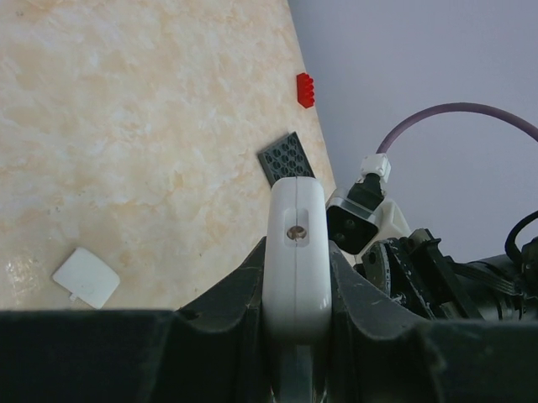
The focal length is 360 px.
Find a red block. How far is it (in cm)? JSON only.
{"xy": [305, 81], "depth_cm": 73.3}
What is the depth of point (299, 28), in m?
0.848
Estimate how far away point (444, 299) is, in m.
0.215
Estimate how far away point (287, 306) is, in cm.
8.3
